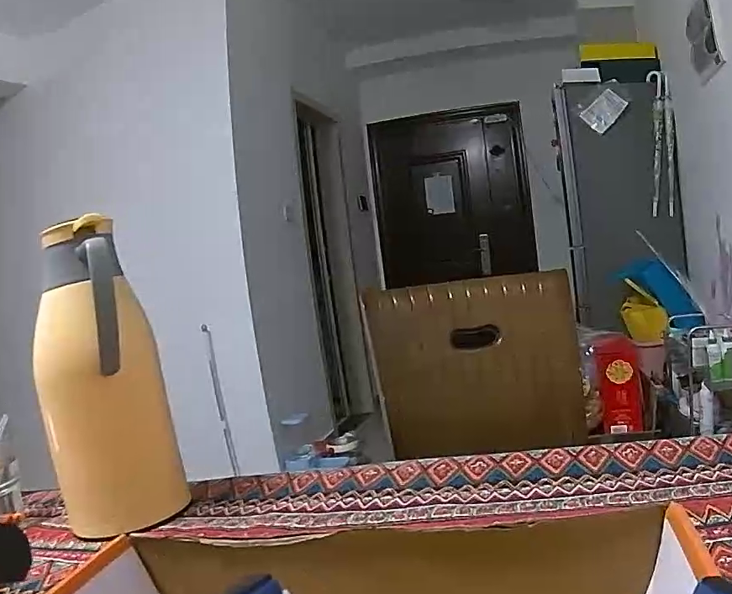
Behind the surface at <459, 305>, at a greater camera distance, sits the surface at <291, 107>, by 236 centimeters.
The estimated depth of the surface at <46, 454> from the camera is 321 centimeters.
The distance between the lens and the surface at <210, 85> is 279 centimeters.
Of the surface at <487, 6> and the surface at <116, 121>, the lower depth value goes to the surface at <116, 121>.
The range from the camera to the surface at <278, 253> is 319 centimeters.
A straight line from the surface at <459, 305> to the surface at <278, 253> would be 214 centimeters long.
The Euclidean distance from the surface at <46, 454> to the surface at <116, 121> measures 184 centimeters.
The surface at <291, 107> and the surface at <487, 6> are 153 centimeters apart.
